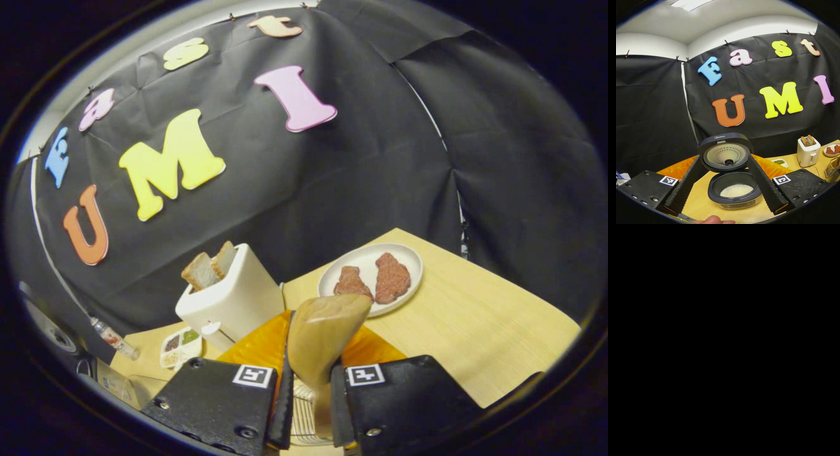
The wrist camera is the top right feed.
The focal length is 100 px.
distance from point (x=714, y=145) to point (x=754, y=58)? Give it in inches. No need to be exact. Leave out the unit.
36
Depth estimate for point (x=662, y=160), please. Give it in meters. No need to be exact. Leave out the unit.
0.62
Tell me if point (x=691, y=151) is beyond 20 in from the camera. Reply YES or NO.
YES
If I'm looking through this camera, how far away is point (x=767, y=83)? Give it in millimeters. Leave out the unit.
769
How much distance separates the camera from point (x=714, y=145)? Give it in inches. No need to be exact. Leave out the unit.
13
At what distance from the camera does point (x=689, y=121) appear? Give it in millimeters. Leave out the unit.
1002
